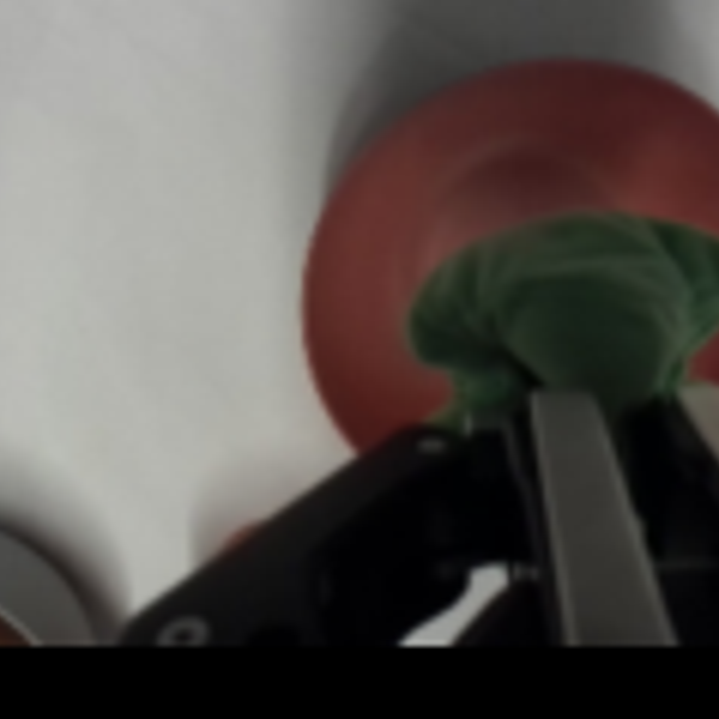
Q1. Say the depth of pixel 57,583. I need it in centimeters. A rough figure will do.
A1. 36 cm.

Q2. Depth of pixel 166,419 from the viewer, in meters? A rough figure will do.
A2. 0.34 m.

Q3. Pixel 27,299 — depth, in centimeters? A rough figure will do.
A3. 32 cm.

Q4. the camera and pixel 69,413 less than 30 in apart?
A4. Yes.

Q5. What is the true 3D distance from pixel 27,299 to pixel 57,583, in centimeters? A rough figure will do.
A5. 13 cm.

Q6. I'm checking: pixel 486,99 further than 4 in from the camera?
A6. Yes.

